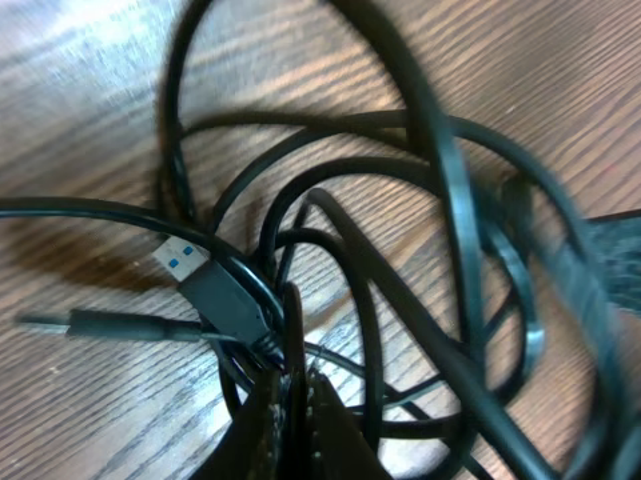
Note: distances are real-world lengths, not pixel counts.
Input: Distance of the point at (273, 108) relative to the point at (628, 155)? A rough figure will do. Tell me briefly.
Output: Close to 0.18 metres.
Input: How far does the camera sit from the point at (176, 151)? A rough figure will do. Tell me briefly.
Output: I'd say 0.13 metres.
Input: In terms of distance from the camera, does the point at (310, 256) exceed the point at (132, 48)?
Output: Yes.
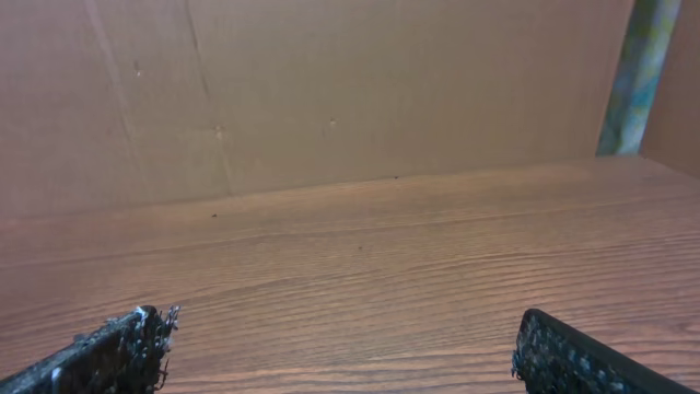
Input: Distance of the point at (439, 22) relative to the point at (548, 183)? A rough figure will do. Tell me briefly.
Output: Close to 0.30 metres.
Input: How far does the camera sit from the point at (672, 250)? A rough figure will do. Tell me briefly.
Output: I'd say 0.39 metres.
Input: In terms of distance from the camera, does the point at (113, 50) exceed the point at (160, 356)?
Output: Yes.
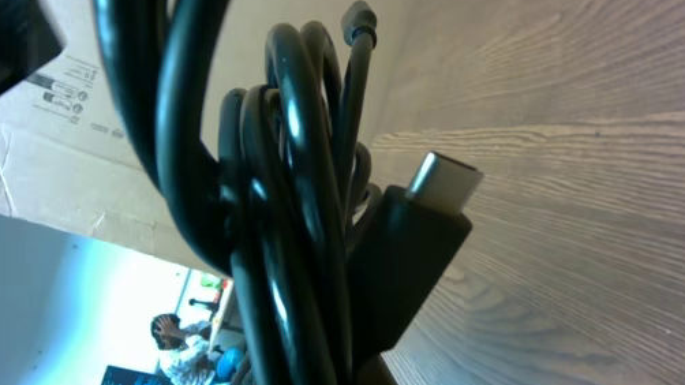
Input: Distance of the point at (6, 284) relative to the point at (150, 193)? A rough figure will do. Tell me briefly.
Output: Close to 3.68 metres.
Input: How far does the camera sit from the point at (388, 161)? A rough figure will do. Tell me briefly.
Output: I'd say 0.78 metres.
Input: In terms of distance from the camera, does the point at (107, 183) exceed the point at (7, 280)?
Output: No.
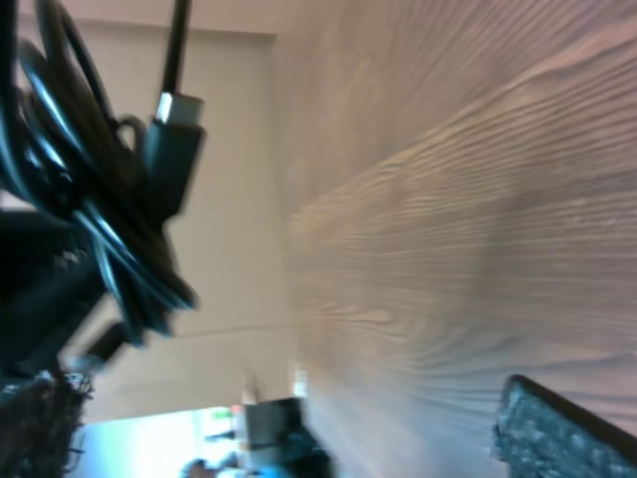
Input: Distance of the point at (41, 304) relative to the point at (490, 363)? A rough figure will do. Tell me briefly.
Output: Close to 0.29 metres.
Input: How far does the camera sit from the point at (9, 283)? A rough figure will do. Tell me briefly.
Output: I'd say 0.16 metres.
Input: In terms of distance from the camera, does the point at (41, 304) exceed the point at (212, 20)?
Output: No.
